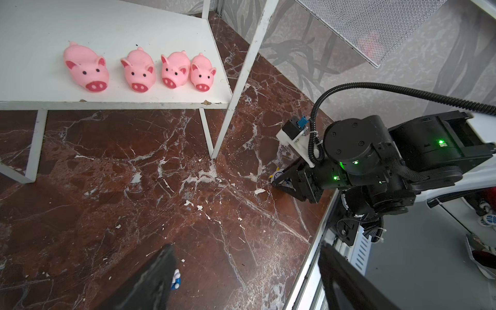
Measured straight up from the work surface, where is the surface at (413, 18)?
Roughly 28.6 centimetres.

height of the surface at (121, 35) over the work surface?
Roughly 16.5 centimetres.

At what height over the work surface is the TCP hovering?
Roughly 24.4 centimetres.

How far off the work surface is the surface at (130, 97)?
Roughly 16.5 centimetres.

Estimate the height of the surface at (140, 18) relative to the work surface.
Roughly 16.5 centimetres.

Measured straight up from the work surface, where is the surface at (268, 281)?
Roughly 0.0 centimetres.

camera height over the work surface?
Roughly 34.5 centimetres.

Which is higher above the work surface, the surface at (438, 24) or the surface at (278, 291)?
The surface at (438, 24).

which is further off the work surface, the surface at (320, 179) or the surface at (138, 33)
The surface at (138, 33).

